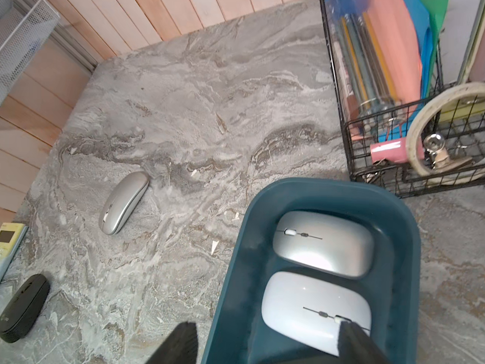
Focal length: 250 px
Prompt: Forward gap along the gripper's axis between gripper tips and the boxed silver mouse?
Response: 0.155 m more.

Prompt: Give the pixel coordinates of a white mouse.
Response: x=314, y=312

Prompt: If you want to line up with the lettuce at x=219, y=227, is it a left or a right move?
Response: I don't see any lettuce in this image.

